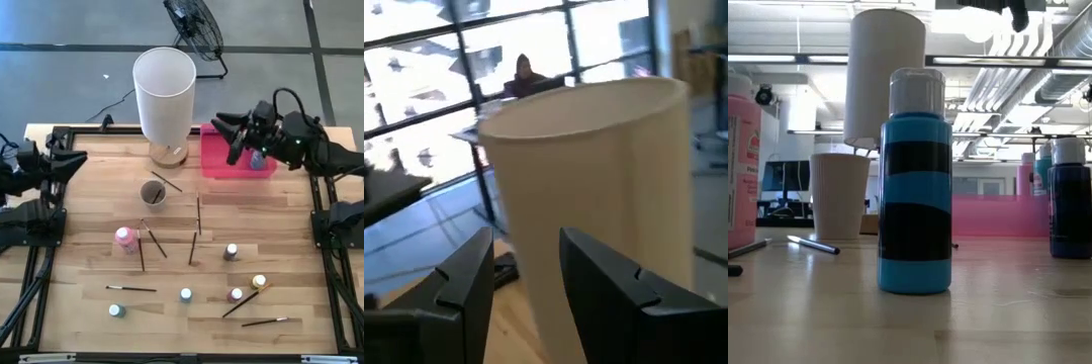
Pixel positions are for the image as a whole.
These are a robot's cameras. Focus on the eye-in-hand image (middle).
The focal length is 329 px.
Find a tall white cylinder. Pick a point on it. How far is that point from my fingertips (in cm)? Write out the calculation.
Where the fingertips would meet: at (532, 238), depth ≈ 10.9 cm
Tall white cylinder: at (595, 202), depth ≈ 20.3 cm
Forward = object depth - fingertip depth = 20.3 - 10.9 = 9.4 cm
Right of the fingertips ≈ 4.8 cm
Down from the fingertips ≈ -0.6 cm
Straight-line distance = sqrt(forward^2 + right^2 + down^2) = sqrt(9.4^2 + 4.8^2 + (-0.6)^2) = 10.6 cm
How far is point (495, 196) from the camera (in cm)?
304.4
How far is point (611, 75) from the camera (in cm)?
442.2
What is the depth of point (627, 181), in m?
0.197
